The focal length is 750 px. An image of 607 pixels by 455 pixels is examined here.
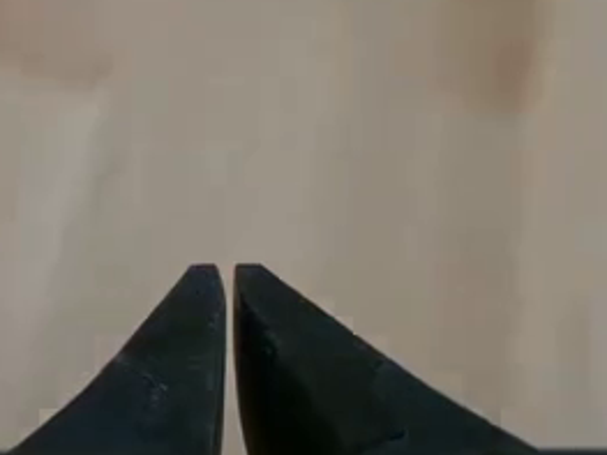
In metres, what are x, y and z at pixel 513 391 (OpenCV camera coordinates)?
(0.041, 0.032, 0.163)

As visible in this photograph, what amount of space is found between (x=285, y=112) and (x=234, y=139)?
0.044 ft

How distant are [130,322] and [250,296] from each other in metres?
0.06

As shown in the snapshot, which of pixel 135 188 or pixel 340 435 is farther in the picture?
pixel 135 188

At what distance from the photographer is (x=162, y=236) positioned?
0.15 meters

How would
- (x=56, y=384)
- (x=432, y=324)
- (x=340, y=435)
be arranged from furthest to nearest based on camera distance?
(x=432, y=324), (x=56, y=384), (x=340, y=435)

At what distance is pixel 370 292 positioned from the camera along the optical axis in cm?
16.1

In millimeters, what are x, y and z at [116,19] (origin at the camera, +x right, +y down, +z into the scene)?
(-42, -47, 162)

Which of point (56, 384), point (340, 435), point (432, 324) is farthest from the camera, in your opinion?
point (432, 324)

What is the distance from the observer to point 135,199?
5.99 inches

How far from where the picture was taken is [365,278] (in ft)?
0.53

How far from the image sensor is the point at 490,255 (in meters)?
0.17

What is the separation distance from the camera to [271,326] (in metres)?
0.09

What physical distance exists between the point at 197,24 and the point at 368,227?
0.194 feet

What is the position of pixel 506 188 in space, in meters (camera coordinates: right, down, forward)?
(0.044, -0.009, 0.176)

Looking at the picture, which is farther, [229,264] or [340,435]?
[229,264]

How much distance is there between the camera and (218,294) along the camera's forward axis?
0.10 m

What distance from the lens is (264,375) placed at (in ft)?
0.28

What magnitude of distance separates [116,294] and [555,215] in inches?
3.84

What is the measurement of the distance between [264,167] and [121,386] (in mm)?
98

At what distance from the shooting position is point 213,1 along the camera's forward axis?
0.556 feet

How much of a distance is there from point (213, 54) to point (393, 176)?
1.89 inches

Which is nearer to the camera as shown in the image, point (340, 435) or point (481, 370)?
point (340, 435)
